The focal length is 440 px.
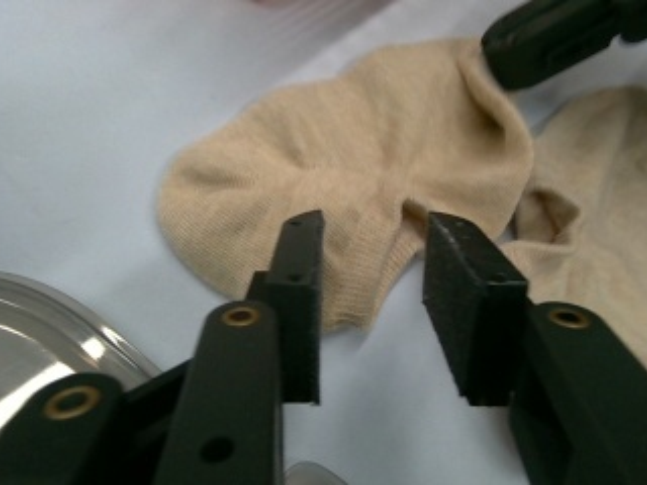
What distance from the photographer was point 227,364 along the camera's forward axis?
61 millimetres

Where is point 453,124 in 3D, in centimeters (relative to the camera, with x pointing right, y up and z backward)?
(4.8, 4.4, -16.0)

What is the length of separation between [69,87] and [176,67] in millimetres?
33

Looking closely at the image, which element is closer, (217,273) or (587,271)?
(217,273)

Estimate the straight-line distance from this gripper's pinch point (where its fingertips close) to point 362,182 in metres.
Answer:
0.03

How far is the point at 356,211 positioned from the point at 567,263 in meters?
0.07

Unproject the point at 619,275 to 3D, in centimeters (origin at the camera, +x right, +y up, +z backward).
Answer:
(10.7, -1.2, -15.6)

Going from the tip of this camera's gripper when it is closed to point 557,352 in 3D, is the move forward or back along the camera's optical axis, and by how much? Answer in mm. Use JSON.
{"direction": "back", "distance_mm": 50}

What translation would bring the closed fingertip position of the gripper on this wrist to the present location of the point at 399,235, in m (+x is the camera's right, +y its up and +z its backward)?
(0.010, 0.008, -0.017)

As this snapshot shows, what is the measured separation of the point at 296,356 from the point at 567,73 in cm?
20.5

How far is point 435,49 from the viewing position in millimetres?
171

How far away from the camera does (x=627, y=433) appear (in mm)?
49

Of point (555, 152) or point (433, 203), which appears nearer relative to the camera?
point (433, 203)

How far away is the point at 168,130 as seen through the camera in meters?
0.14

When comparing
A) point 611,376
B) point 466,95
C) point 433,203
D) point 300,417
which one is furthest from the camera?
point 466,95

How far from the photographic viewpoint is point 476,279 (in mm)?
75

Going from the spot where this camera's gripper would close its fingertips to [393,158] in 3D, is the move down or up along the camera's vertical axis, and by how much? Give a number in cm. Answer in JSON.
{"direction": "up", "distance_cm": 3.4}

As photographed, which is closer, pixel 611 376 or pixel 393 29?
pixel 611 376

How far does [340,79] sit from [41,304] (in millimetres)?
119

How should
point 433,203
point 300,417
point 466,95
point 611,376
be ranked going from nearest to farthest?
point 611,376
point 300,417
point 433,203
point 466,95

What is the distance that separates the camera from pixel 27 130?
0.12 metres

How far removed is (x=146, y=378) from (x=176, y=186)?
0.177 feet

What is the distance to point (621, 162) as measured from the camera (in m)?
0.18

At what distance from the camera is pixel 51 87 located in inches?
5.16

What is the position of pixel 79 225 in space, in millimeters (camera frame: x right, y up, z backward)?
(-65, 5, -118)

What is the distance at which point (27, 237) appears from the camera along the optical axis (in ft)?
0.37
